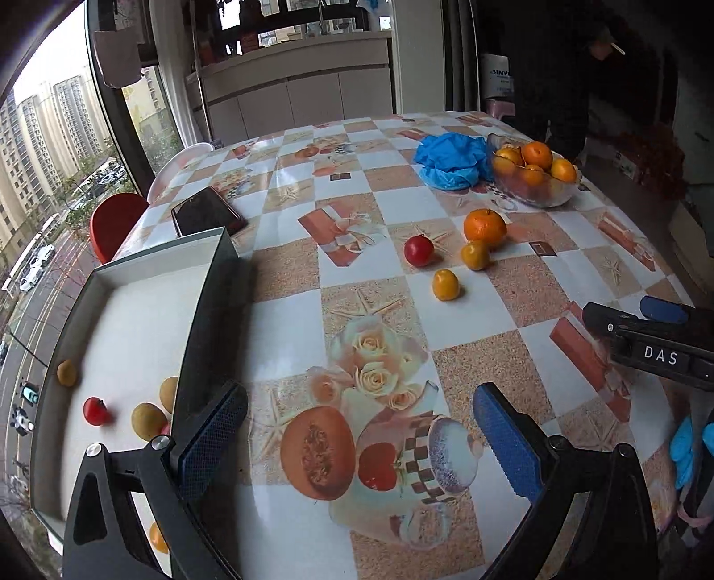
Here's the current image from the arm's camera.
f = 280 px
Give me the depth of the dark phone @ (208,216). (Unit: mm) 285 mm
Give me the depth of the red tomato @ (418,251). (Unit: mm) 195 mm
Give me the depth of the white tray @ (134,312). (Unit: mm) 204 mm
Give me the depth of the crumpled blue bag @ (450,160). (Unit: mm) 274 mm
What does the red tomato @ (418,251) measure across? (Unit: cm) 2.1 cm
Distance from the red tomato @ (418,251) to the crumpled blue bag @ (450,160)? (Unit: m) 0.162 m
